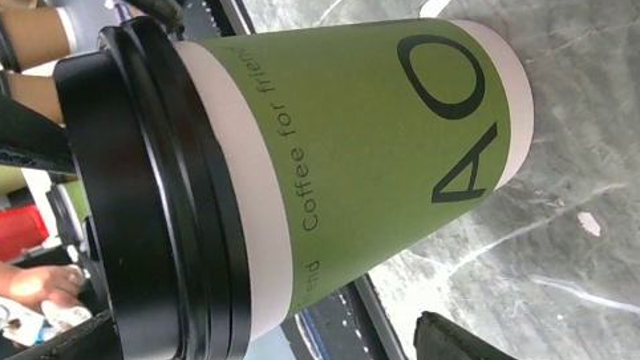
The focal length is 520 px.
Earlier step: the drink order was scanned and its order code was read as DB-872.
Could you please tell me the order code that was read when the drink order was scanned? DB-872
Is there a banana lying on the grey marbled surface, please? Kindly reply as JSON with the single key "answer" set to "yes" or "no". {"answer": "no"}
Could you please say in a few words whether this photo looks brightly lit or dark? Brightly lit
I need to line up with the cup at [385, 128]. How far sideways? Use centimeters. 2.9 cm right
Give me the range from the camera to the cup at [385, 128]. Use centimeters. 12.6 cm
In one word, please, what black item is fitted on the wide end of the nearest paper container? Lid
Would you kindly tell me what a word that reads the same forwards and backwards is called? It is called a palindrome.
